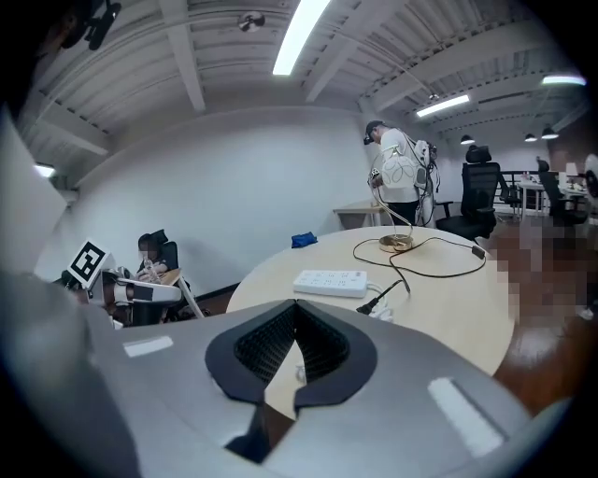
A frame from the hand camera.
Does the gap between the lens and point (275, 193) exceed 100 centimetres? yes
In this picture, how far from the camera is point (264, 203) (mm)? 1887 millimetres, roughly.
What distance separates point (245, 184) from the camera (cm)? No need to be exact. Looks like 176 centimetres.
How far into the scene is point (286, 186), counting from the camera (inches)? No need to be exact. About 76 inches from the camera.
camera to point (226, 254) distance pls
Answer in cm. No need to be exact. Depth: 181 centimetres.
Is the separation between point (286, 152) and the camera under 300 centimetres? yes
